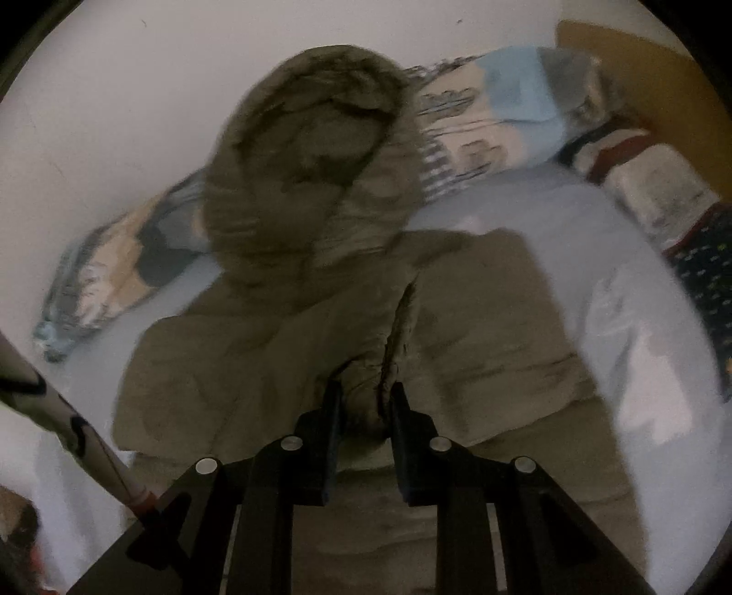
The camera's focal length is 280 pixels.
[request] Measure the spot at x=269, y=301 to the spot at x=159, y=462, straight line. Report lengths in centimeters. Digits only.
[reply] 22.6
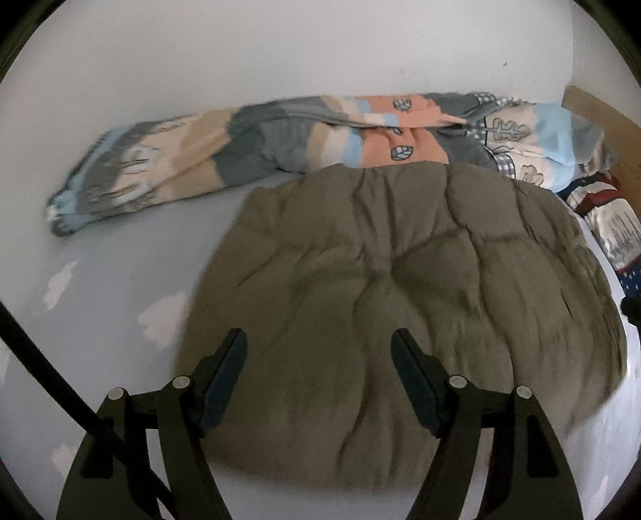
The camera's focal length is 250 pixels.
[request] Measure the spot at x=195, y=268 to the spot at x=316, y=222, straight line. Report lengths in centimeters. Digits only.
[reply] 21.0
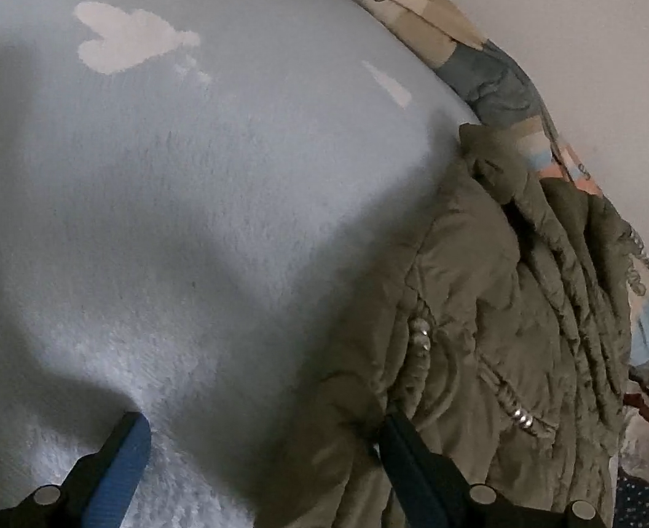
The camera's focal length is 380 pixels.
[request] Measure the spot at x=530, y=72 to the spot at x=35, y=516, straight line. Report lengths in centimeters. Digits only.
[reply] 127.7
